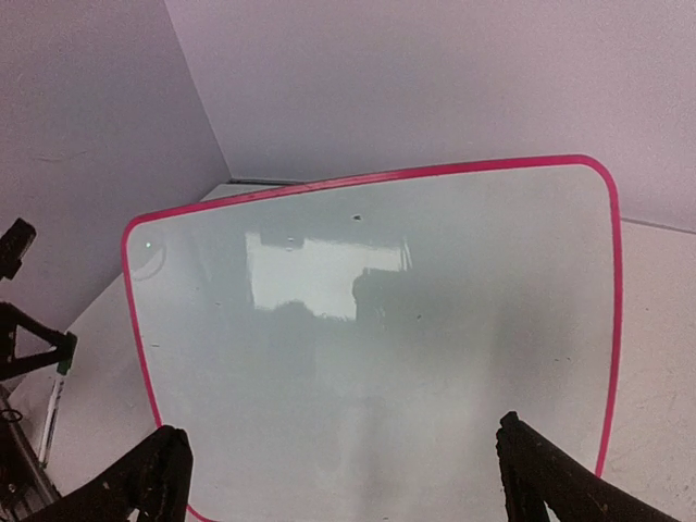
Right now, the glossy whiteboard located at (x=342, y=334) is 13 cm from the gripper tips.
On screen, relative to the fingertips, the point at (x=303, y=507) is lower.
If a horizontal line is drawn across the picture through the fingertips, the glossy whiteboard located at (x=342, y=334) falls above it.
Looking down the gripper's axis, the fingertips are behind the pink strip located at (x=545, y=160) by 13 cm.
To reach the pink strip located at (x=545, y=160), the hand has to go right.
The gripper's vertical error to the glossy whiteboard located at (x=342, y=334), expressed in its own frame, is 5 cm down.
